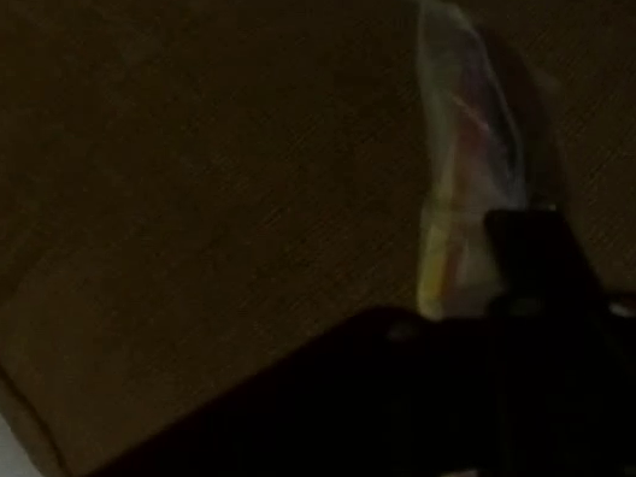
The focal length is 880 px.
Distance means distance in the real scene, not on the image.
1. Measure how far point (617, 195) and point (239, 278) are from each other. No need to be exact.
Approx. 20 centimeters
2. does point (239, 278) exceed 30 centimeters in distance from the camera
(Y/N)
Y
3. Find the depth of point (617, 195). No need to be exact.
Approx. 45 centimeters
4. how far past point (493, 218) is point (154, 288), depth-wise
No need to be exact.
Approx. 28 centimeters
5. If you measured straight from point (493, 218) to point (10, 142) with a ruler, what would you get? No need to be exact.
Approx. 38 centimeters
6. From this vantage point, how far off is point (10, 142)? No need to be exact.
Approx. 48 centimeters
